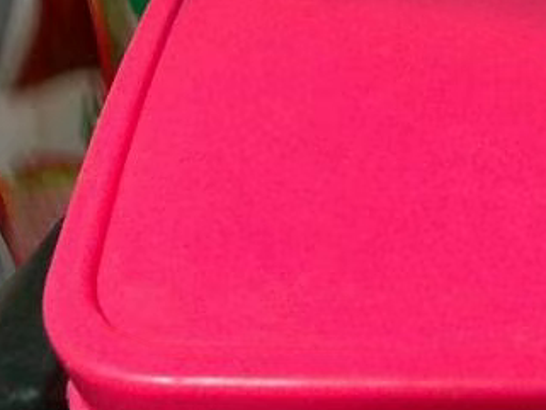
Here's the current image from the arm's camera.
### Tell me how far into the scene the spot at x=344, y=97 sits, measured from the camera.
The distance from the camera to the spot at x=344, y=97 comes out to 2.7 inches.

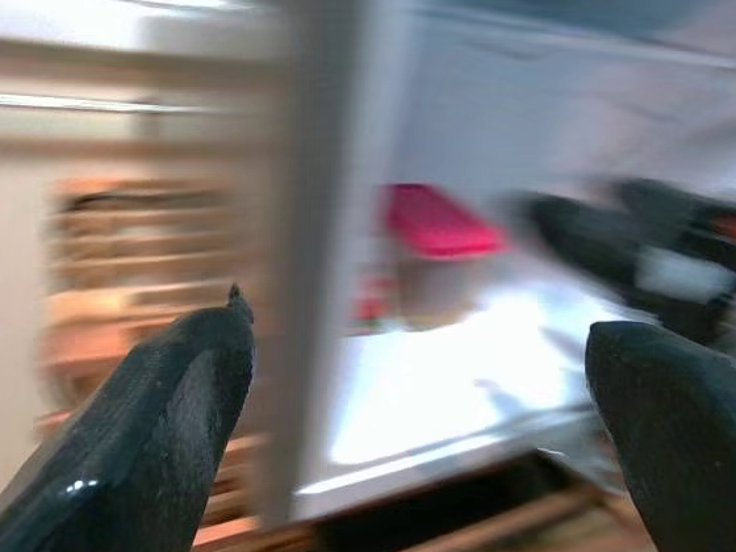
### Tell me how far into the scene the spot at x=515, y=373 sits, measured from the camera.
The distance from the camera to the spot at x=515, y=373 comes out to 12.5 inches.

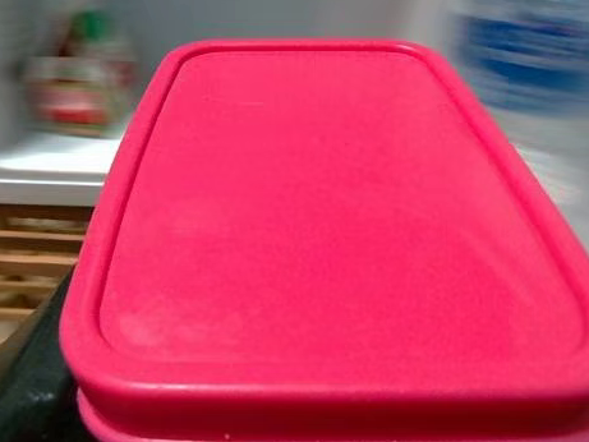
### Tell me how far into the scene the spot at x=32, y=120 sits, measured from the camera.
The distance from the camera to the spot at x=32, y=120 comes out to 17.5 inches.

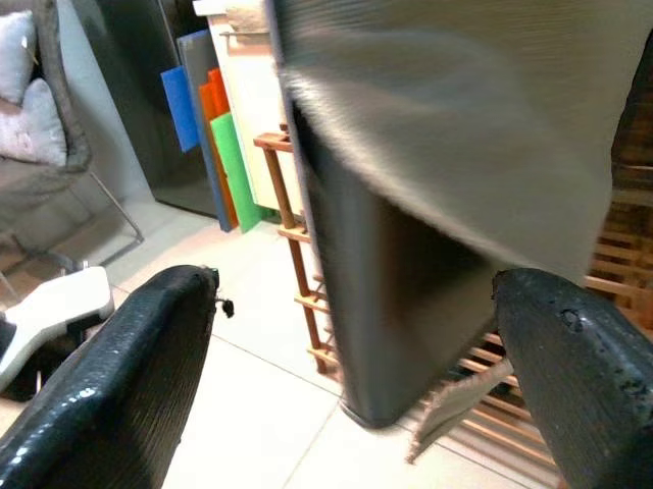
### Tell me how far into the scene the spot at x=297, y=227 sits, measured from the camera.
The distance from the camera to the spot at x=297, y=227 comes out to 30.2 inches.

